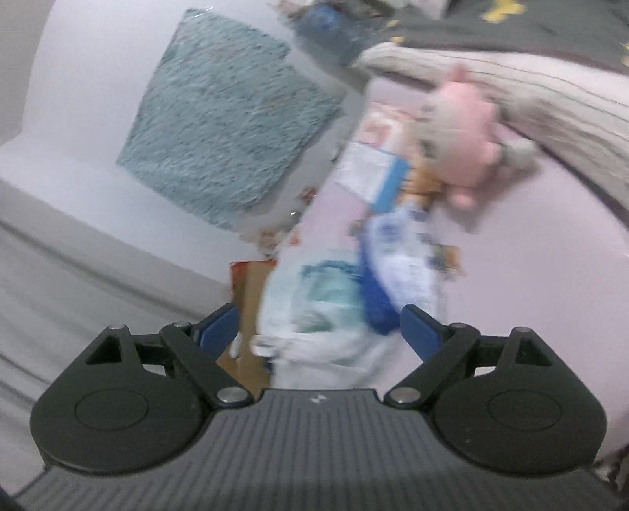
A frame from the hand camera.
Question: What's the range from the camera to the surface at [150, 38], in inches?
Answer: About 51.7 in.

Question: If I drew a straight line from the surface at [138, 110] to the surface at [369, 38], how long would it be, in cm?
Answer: About 153.6 cm.

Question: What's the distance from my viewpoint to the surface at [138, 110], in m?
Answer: About 1.588 m.

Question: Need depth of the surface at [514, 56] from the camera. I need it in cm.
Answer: About 23.3 cm.

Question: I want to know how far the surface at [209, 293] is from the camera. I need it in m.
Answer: About 1.953 m.

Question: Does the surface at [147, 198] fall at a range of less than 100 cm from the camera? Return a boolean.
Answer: False

